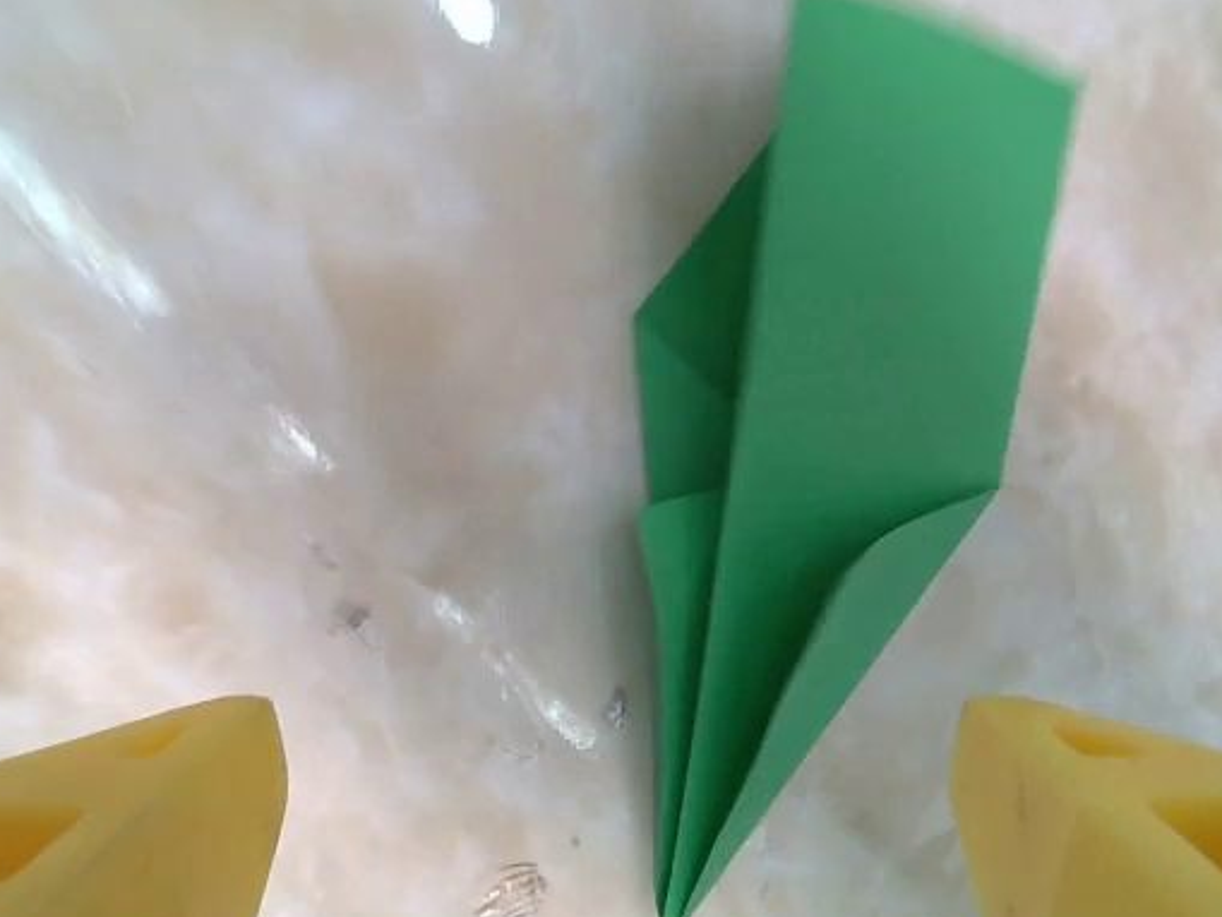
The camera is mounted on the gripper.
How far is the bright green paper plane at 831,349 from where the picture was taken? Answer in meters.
0.189m from the camera.
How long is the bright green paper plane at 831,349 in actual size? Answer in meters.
around 0.181m
